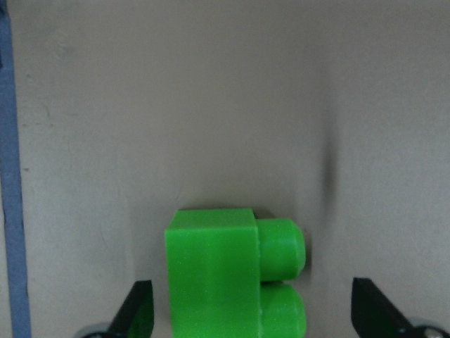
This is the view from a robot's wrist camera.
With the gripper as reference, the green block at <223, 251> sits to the left.
